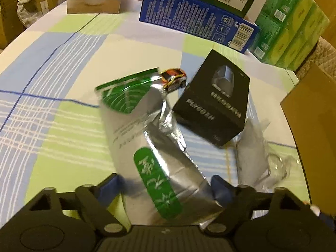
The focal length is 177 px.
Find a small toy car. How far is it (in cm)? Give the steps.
Location: (173, 78)
Edges: (170, 68), (177, 89)
Size in the image = √((177 - 170)² + (89 - 68)²) = 22 px
Physical size ≈ 3.2 cm
Distance from the camera = focal length · physical size / size in the image = 177 · 3.2 / 22 = 25.7 cm
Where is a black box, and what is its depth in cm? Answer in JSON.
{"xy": [214, 107], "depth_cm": 18.0}
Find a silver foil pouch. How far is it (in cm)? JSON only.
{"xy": [146, 136], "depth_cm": 13.7}
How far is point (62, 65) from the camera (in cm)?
22.1
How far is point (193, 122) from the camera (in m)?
0.20
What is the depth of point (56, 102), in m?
0.19
